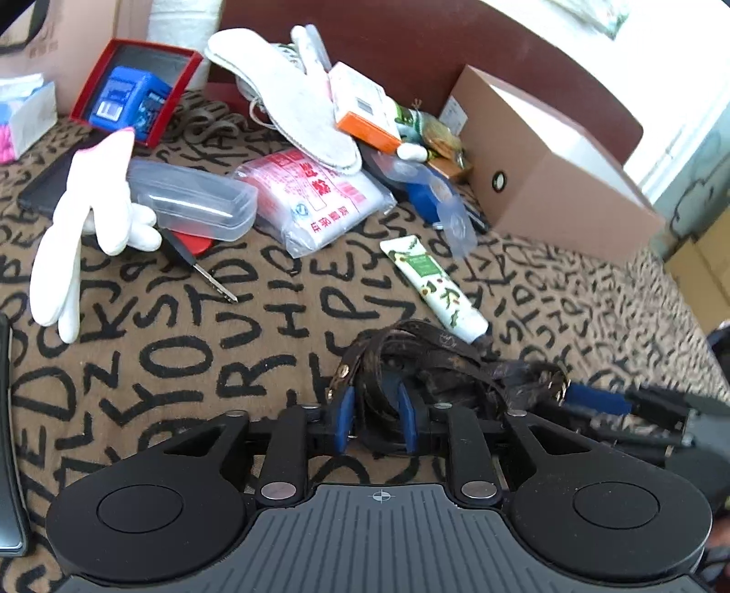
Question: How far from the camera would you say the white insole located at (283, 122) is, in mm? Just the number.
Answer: 244

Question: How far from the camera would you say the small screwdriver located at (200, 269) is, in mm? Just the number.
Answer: 188

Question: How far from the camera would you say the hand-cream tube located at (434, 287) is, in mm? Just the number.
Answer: 243

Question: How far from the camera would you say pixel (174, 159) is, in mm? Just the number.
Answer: 246

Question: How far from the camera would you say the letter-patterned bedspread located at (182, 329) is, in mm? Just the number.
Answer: 169

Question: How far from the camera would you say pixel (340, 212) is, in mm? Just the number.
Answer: 250

